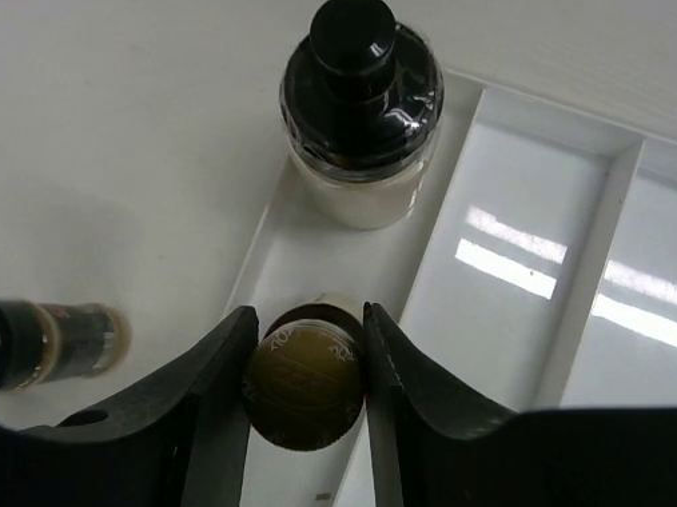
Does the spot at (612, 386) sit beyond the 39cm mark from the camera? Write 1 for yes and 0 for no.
0
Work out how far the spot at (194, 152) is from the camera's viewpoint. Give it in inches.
Approximately 11.8in.
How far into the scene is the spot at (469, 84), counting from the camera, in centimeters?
Somewhere near 28.1cm.
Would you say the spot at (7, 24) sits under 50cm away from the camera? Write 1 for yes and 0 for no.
1
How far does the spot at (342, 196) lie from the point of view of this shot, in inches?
Somewhere near 8.8in.
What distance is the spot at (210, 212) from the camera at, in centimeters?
It's about 29.3cm away.
